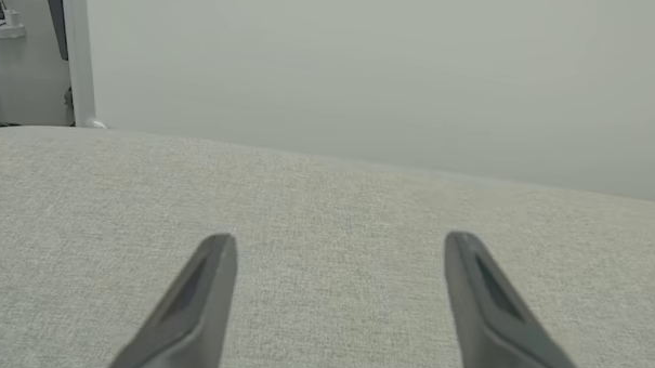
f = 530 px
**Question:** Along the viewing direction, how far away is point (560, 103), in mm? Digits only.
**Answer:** 677

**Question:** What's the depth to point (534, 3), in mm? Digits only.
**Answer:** 619

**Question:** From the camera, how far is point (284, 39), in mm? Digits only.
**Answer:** 656

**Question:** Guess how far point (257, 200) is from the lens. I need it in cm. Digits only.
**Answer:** 37.5

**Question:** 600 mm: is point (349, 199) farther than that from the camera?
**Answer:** No

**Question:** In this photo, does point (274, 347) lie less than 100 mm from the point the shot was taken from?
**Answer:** No

